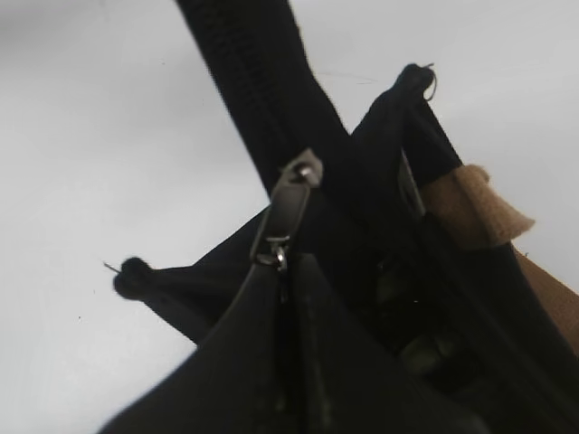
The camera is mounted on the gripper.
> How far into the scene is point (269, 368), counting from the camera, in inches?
2.8 inches
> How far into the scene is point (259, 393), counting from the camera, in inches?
2.5 inches
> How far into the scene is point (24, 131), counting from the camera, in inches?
12.7 inches
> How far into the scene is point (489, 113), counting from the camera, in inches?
12.8 inches
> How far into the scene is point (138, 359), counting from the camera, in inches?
11.7 inches
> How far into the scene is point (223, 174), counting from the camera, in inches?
12.5 inches
